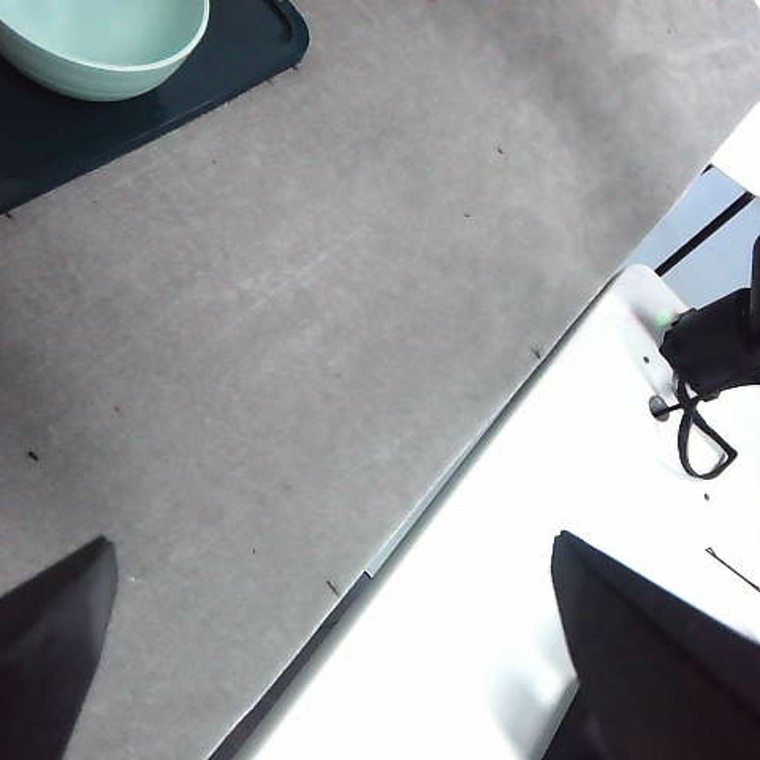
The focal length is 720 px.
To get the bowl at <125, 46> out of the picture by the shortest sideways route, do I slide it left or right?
left
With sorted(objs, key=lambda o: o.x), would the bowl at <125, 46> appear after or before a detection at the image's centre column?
before
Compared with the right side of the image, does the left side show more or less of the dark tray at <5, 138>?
more
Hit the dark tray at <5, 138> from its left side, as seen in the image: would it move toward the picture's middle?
yes
